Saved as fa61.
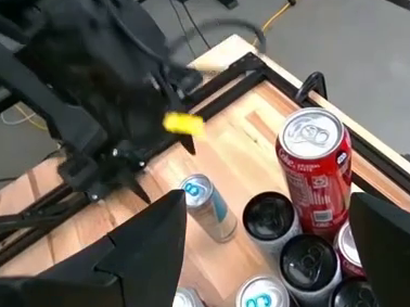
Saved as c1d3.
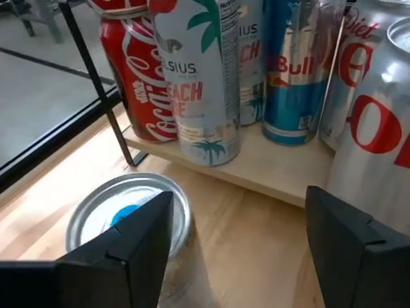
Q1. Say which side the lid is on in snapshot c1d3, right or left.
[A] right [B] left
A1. [B]

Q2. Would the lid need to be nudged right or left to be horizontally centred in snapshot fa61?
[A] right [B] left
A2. [B]

